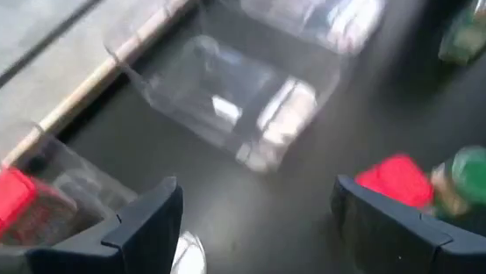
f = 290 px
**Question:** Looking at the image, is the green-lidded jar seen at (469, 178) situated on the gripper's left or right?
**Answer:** Right.

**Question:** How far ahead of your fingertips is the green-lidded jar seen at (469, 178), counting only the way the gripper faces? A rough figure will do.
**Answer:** Around 11 cm.

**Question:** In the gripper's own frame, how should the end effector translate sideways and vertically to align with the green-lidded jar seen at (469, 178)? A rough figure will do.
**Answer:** 19 cm to the right, then 5 cm down.

